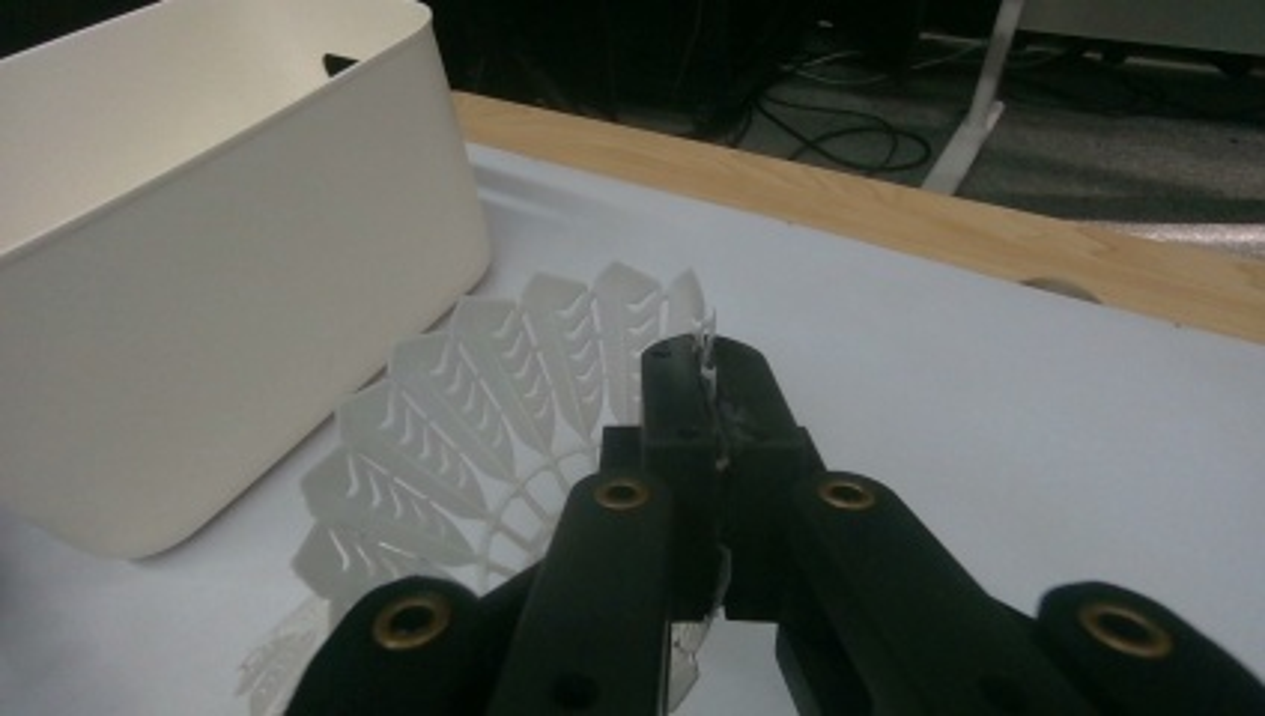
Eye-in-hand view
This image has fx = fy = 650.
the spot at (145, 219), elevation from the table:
13.7 cm
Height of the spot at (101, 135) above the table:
10.1 cm
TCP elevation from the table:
16.2 cm
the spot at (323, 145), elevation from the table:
12.7 cm
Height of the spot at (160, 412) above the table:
7.2 cm
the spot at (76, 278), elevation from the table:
13.2 cm
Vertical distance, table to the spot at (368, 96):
13.4 cm
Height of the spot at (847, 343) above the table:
0.0 cm
